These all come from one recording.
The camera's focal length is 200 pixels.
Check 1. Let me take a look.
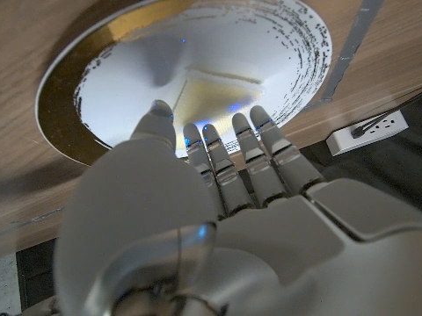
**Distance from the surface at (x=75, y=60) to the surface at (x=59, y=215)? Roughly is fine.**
45 centimeters

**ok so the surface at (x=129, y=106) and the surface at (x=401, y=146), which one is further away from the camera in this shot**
The surface at (x=401, y=146)

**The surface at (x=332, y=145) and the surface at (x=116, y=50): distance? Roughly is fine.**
52 centimeters

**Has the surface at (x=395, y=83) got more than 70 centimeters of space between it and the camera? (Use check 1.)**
No

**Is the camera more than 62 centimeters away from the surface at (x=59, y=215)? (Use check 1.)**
No

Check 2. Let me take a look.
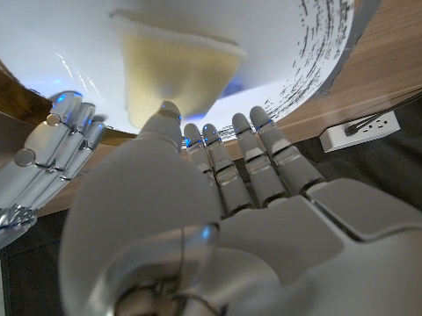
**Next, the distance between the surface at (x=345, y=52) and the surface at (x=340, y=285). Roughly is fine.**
23 centimeters

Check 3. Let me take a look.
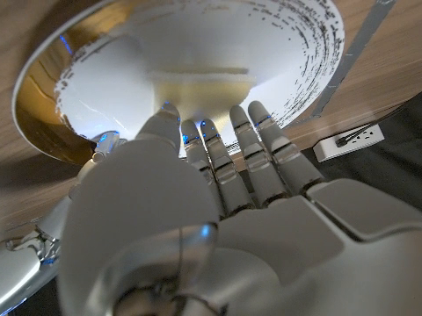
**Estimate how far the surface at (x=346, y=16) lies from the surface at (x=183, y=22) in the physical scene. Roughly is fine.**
12 centimeters

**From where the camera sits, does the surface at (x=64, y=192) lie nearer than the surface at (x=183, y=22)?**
No

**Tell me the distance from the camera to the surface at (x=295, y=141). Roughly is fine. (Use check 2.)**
52 centimeters

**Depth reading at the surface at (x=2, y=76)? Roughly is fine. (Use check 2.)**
14 centimeters

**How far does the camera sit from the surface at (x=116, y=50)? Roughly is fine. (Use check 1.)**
11 centimeters

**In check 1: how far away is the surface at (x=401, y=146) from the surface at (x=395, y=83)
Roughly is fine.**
25 centimeters

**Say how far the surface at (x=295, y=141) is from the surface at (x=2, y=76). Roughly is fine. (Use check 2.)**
53 centimeters

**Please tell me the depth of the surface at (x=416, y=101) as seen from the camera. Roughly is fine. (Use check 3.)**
50 centimeters

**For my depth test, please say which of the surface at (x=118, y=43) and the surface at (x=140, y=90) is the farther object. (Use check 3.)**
The surface at (x=140, y=90)

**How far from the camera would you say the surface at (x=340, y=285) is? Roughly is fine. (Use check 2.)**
5 centimeters

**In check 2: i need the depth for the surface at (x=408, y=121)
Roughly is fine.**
46 centimeters

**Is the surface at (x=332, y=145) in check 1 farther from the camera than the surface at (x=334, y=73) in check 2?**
Yes

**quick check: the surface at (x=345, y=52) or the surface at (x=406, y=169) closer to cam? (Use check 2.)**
The surface at (x=345, y=52)

